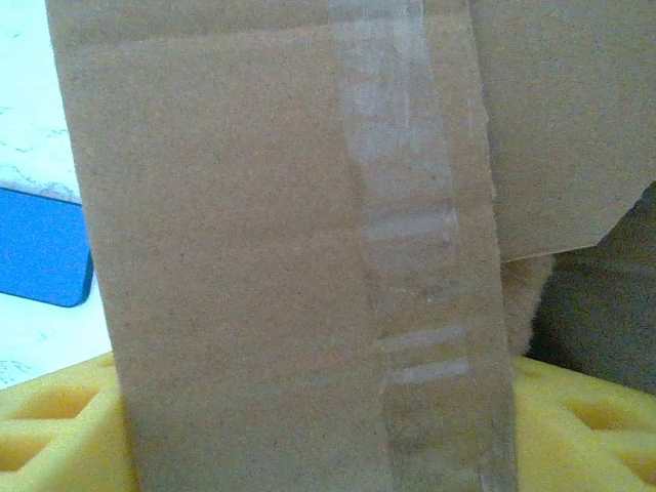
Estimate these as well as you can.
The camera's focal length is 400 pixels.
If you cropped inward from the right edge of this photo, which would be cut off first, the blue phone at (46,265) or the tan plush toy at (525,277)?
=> the tan plush toy
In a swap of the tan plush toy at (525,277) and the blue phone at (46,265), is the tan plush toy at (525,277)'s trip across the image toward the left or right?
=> left
